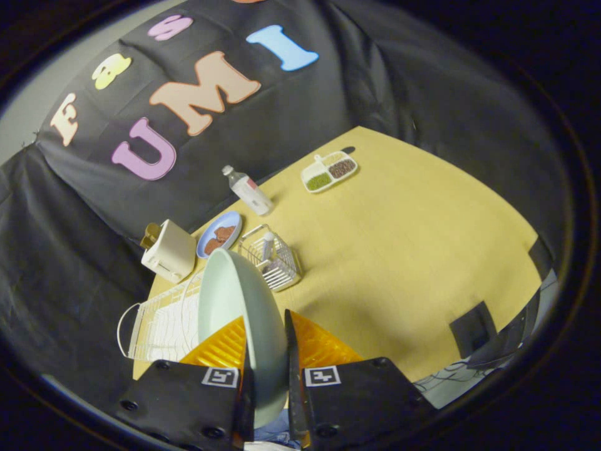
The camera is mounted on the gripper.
Prompt: depth of the surface at (297,226)
Response: 47.1 cm.

Prompt: What is the distance between the surface at (428,313) and the surface at (402,212), measured point to point?
Response: 21.5 cm.

Prompt: What's the depth of the surface at (402,212) in this frame?
Response: 35.3 cm.

